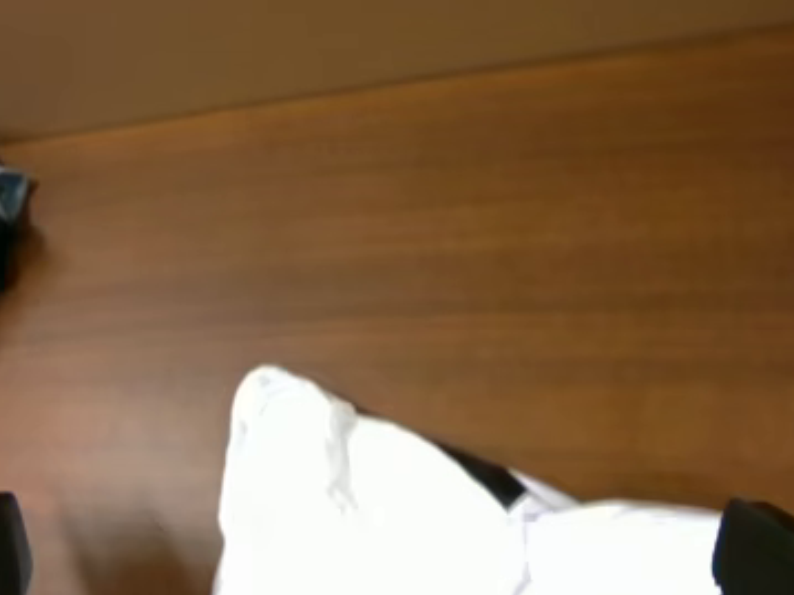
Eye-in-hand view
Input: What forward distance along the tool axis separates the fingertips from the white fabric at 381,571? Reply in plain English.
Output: Something like 24.7 cm.
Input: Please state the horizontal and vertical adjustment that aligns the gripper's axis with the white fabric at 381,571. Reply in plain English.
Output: Move 0.5 cm left and 27.7 cm down.
